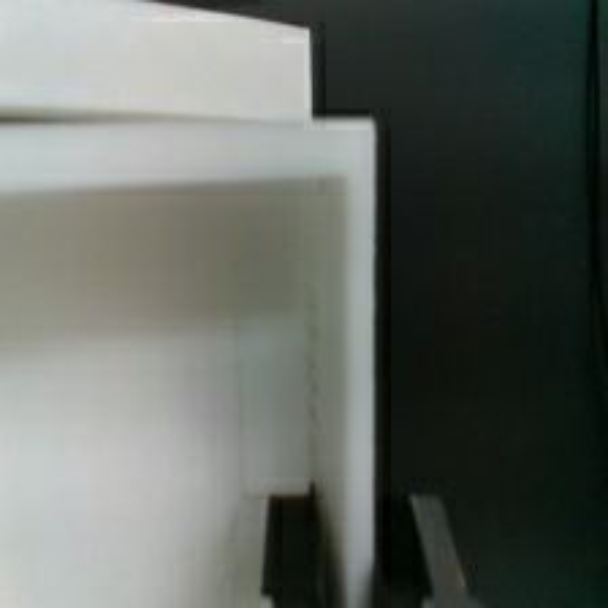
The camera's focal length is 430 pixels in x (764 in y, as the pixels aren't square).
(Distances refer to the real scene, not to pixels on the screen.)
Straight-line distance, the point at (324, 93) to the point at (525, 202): 14 centimeters.
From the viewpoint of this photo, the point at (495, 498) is 27 centimeters away.
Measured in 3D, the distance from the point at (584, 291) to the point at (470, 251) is 11 centimeters.
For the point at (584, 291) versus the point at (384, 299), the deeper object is the point at (584, 291).
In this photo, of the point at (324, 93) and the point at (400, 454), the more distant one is the point at (400, 454).
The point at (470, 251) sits 25 centimeters from the camera.
